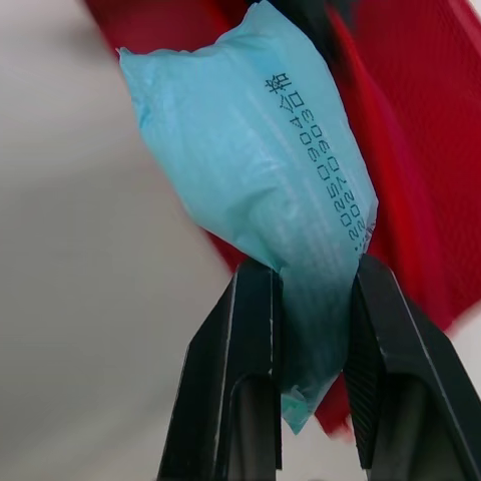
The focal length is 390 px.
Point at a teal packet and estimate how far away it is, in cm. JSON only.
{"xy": [260, 149], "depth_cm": 7.5}
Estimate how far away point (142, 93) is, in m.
0.079
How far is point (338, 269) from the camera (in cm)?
7.3
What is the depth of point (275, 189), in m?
0.073
